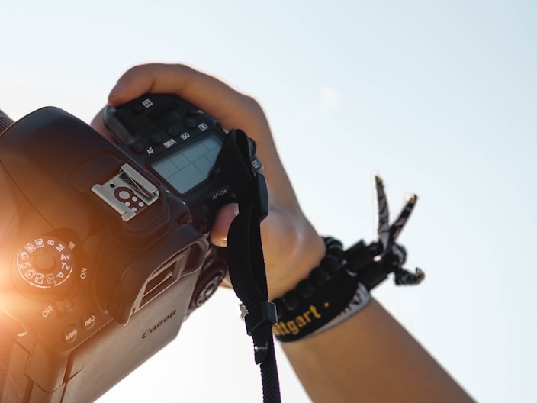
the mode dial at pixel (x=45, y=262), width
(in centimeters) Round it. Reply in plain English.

The real width of the mode dial at pixel (x=45, y=262) is roughly 2 centimeters.

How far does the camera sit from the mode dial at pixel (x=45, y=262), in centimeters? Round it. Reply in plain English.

Seen from the camera, the mode dial at pixel (x=45, y=262) lies at a depth of 32 centimeters.

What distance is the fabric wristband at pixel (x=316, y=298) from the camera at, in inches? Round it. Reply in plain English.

The fabric wristband at pixel (x=316, y=298) lies at roughly 18 inches from the camera.

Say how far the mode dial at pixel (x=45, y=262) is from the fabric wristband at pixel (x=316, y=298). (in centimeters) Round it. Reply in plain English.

From the mode dial at pixel (x=45, y=262) to the fabric wristband at pixel (x=316, y=298) it is 19 centimeters.

